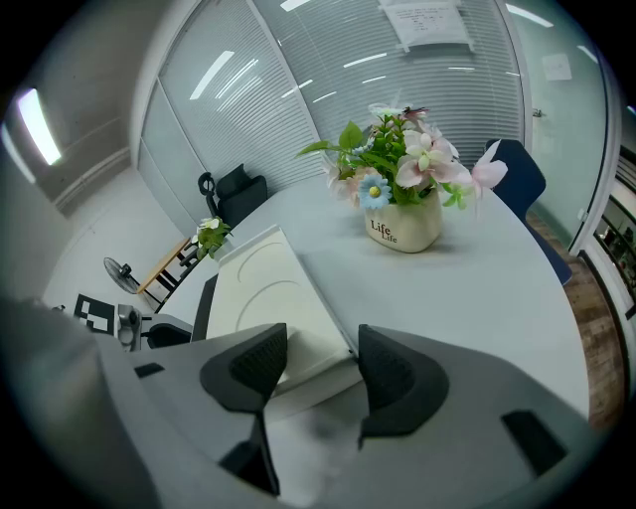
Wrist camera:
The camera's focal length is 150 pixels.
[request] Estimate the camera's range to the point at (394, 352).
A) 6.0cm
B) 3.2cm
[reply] A
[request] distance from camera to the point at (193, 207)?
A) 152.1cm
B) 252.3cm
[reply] A
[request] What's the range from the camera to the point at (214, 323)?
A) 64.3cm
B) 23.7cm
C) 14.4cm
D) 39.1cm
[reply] C
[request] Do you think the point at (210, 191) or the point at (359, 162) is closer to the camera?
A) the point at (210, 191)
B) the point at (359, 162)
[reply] B
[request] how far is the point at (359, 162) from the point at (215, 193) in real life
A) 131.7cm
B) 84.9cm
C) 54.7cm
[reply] A
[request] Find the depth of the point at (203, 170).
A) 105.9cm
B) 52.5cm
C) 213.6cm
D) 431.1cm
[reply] A
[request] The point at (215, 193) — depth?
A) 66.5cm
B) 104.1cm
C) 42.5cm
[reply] B
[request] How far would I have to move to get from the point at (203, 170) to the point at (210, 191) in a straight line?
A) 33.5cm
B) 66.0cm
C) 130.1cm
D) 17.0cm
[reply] A
